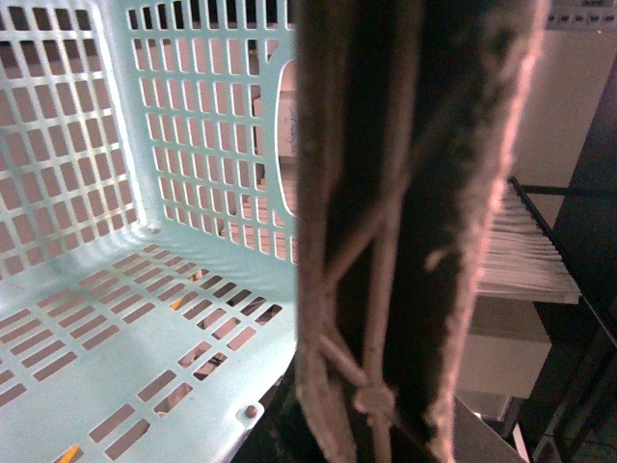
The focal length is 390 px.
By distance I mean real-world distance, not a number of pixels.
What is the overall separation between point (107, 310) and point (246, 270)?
0.353 feet

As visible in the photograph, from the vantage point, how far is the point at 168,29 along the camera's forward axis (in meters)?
0.276

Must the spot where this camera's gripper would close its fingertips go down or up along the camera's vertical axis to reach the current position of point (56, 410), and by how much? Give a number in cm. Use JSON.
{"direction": "down", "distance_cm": 8.1}

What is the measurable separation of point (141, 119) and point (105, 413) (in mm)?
225

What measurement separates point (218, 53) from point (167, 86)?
0.056 metres

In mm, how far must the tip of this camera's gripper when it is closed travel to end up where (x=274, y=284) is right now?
209

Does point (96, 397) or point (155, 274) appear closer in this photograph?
point (96, 397)

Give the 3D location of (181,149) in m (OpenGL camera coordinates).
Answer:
(-0.105, 0.072, -0.321)

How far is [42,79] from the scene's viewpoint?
0.880 feet

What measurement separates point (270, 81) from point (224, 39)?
0.168 ft

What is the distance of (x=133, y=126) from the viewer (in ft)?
1.065

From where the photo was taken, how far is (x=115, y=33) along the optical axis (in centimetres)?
29.0

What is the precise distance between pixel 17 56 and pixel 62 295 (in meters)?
0.173

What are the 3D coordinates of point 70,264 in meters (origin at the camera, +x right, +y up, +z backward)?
(-0.196, -0.024, -0.316)

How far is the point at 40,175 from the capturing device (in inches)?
11.13

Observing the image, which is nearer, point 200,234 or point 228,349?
point 228,349

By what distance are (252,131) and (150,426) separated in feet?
0.639

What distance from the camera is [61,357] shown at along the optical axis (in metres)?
0.252

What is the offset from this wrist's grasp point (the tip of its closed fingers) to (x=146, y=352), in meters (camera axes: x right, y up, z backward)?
(-0.116, -0.058, -0.149)

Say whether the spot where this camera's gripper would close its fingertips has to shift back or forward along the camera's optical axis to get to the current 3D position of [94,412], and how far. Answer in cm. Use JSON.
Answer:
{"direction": "forward", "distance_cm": 11.5}

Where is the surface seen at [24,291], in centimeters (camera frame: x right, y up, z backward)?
(-21.9, -4.3, -29.5)

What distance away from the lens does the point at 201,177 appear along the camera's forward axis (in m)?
0.328

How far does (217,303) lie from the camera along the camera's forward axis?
28.7 cm

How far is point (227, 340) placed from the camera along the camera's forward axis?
0.837 ft

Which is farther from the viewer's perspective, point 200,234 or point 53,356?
point 200,234
